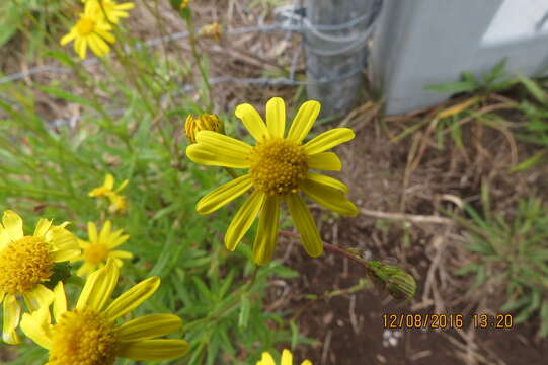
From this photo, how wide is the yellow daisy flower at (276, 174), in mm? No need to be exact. The yellow daisy flower at (276, 174) measures 24 mm across.
